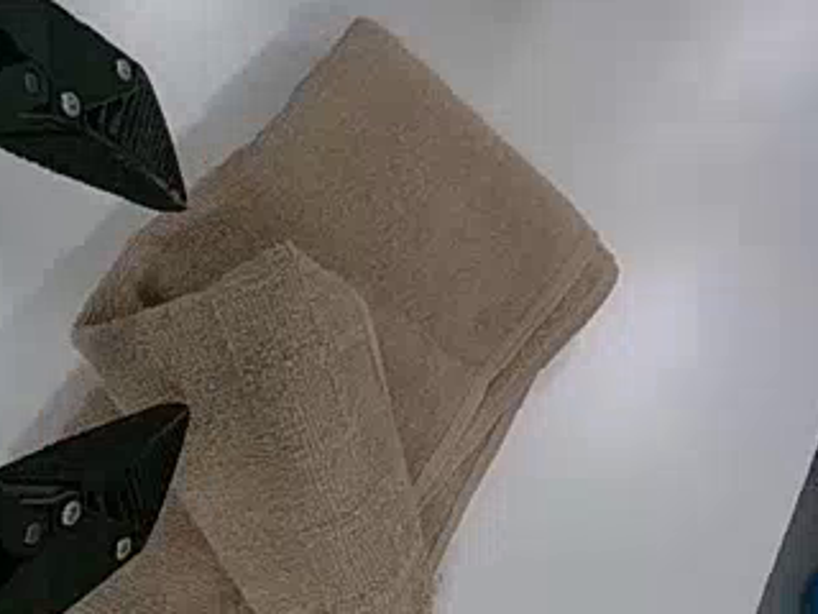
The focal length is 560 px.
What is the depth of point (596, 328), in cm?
31.5
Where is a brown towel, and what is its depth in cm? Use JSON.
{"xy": [379, 182], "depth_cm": 25.5}
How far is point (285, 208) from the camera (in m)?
0.238
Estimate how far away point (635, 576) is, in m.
0.307
